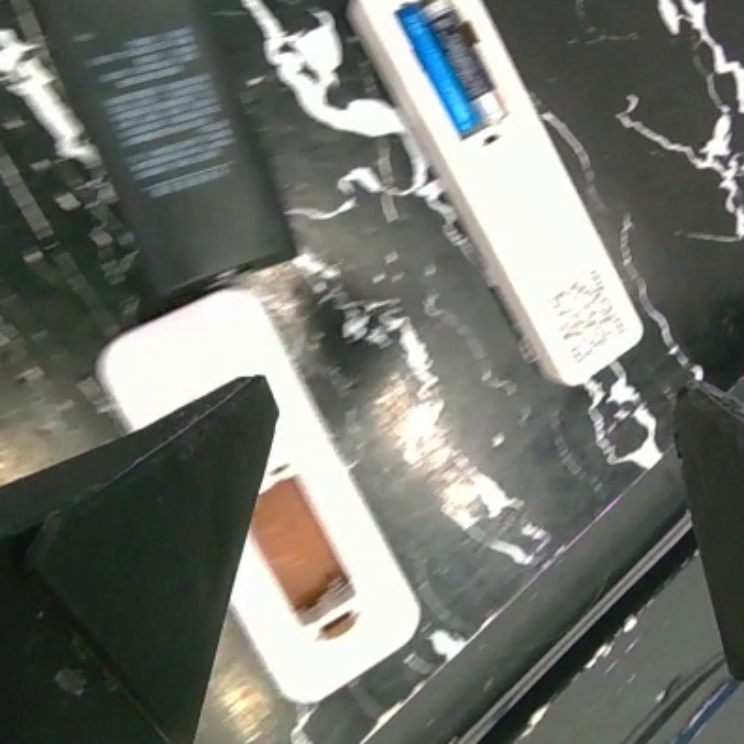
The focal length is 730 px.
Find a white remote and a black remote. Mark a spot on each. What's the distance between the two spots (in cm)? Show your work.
White remote: at (523, 229), depth ≈ 24.5 cm
Black remote: at (139, 51), depth ≈ 20.5 cm
Offset in the image plane ≈ 12.0 cm
Depth offset = 24.5 − 20.5 = 4.0 cm
Distance = √(offset in the image plane² + depth offset²) = √(12.0² + 4.0²) = 12.6 cm
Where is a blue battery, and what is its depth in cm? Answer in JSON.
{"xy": [439, 70], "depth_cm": 23.3}
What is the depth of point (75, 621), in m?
0.078
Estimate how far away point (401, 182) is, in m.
0.251
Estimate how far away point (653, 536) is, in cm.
30.7
